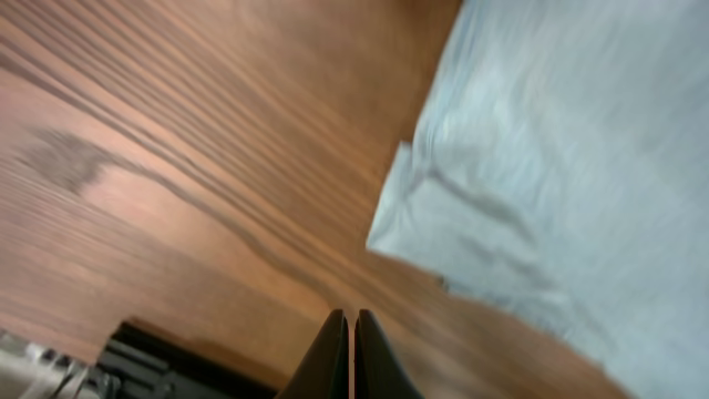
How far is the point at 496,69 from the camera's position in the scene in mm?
233

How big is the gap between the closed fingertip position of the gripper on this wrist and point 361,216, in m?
0.172

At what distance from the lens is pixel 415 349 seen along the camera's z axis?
31.1 cm

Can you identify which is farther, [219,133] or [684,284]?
[684,284]

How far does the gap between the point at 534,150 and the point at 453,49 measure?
0.092 metres

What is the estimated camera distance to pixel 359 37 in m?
0.224

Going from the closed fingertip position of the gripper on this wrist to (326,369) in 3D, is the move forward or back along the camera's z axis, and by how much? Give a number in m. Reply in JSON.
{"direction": "back", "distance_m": 0.031}

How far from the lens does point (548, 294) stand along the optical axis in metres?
0.296

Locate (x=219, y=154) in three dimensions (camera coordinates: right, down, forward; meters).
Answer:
(-0.092, -0.031, 0.245)

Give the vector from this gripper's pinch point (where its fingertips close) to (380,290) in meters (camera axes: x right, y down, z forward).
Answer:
(0.021, 0.039, 0.194)

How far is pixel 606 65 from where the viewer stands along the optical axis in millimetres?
235

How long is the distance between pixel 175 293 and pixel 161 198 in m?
0.079

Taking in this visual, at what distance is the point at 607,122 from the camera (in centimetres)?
24.8

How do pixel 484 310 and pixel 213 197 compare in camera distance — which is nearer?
pixel 213 197

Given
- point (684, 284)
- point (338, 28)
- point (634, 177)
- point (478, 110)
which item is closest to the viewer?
point (338, 28)

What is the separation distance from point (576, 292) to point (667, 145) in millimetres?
129

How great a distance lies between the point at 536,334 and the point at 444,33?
0.847ft

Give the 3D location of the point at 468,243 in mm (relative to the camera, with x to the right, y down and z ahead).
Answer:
(87, 33, 277)

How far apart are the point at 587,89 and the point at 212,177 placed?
26.4 cm

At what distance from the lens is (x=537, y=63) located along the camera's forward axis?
0.233 meters

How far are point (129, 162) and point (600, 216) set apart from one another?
1.138ft

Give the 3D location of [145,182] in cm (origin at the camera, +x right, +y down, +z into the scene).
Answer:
(-14.6, -1.3, 25.0)

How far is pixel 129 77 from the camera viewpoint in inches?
8.89

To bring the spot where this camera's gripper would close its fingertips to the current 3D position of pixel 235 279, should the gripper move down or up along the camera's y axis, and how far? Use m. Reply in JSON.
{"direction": "down", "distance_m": 0.028}

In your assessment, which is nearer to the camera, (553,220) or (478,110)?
(478,110)

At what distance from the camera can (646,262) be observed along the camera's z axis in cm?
28.9

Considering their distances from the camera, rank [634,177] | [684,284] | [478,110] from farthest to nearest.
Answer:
[684,284]
[634,177]
[478,110]
